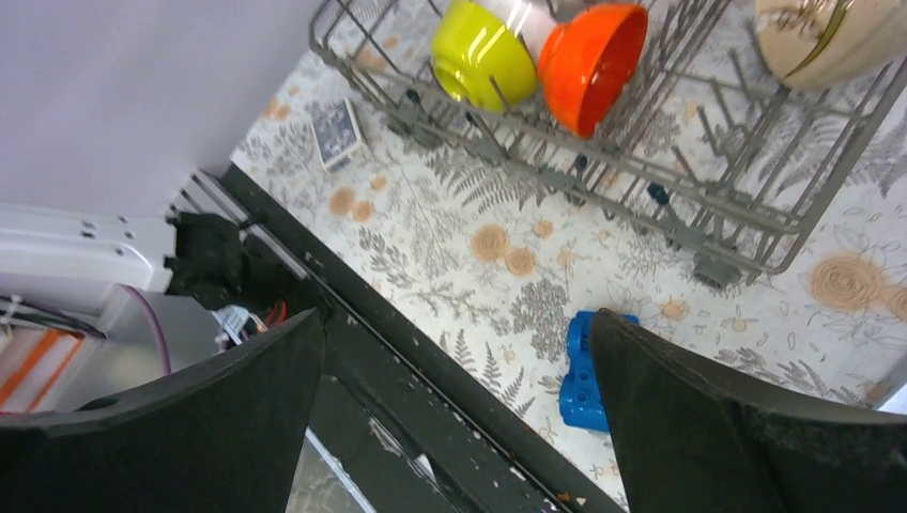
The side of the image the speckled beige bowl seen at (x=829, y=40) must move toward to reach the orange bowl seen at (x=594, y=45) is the left.
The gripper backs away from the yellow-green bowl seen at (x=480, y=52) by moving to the left.
